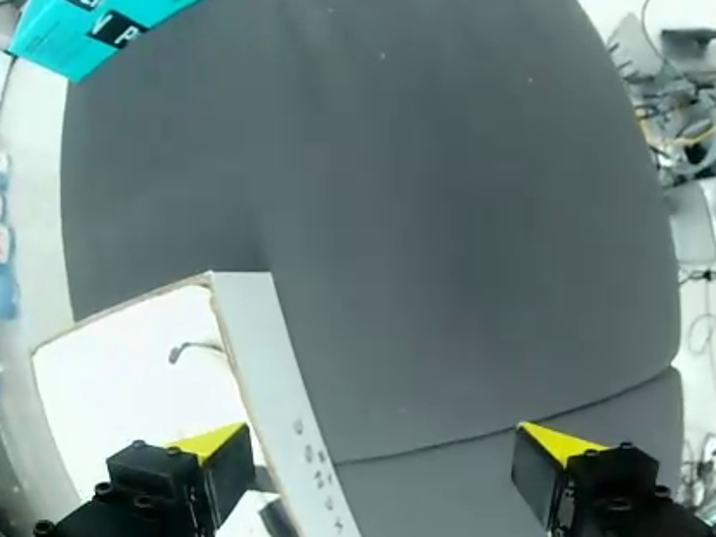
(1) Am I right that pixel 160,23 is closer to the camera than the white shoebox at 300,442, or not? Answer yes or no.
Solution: no
